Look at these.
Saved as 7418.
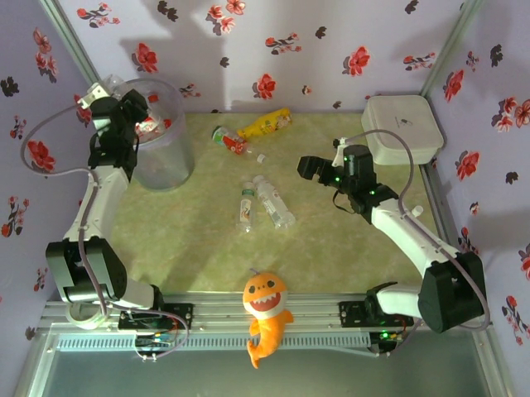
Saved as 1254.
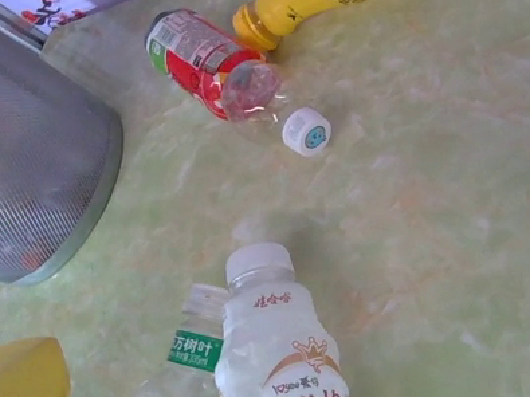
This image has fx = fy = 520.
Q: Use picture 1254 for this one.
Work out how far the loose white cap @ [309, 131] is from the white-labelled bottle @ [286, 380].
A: 16.0 cm
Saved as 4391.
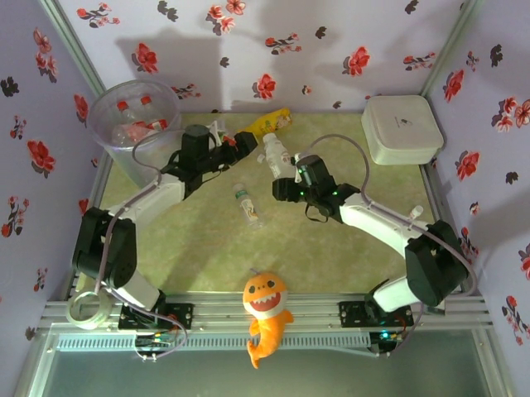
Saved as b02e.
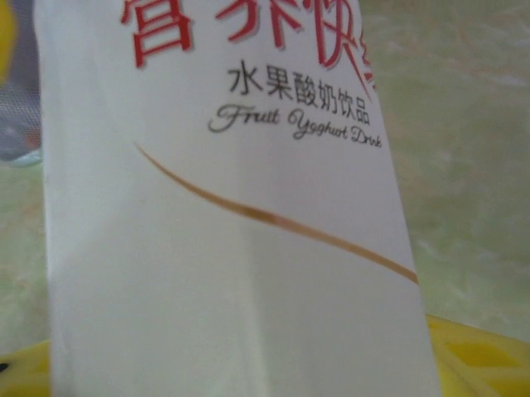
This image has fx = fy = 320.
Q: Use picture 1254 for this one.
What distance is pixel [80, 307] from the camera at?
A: 48.3 cm
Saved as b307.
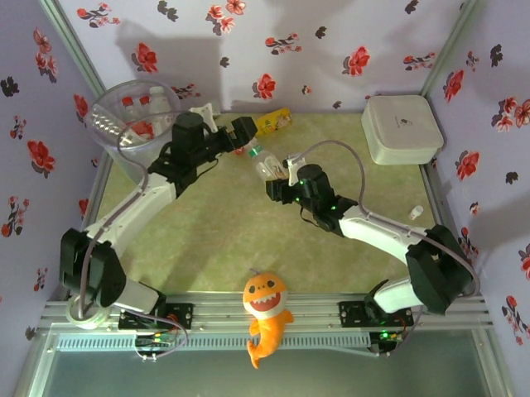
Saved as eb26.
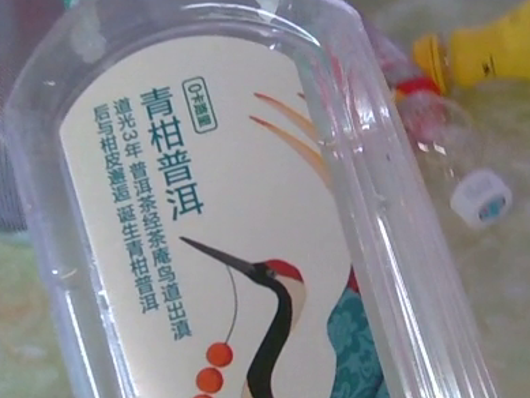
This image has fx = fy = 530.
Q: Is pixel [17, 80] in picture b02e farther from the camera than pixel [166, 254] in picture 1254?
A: No
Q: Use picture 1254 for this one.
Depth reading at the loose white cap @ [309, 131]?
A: 34.6 cm
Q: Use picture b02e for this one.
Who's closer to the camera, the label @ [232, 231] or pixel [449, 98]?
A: The label @ [232, 231]
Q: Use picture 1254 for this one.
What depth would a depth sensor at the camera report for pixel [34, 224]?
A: 48.3 cm
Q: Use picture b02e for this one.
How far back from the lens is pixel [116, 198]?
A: 5.5 cm
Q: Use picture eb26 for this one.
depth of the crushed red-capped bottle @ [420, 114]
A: 31.5 cm
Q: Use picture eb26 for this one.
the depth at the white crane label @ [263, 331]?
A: 7.0 cm
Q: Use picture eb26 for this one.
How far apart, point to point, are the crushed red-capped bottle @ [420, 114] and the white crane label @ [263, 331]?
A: 27.2 cm
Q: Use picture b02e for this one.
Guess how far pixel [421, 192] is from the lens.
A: 21.9 cm
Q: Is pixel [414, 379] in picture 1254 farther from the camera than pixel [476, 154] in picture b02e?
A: Yes
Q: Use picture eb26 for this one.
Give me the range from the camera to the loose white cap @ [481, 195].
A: 27.5 cm
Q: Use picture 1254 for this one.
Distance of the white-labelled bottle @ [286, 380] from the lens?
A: 25.6 cm
